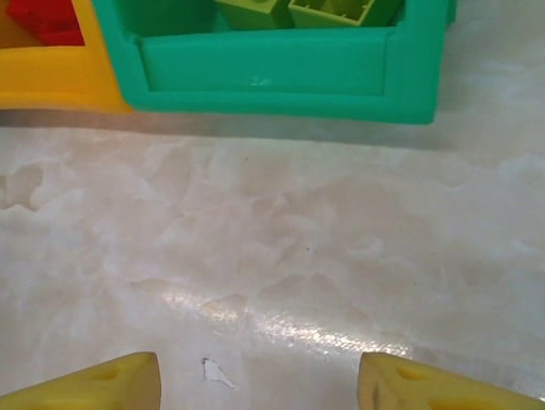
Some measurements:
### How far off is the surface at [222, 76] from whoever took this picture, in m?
0.153m

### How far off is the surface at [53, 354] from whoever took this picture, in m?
0.192m

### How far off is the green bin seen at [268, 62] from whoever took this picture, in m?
0.144m

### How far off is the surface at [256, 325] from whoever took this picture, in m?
0.161m

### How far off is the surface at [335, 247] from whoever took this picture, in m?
0.159m

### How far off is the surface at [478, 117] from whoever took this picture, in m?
0.154m

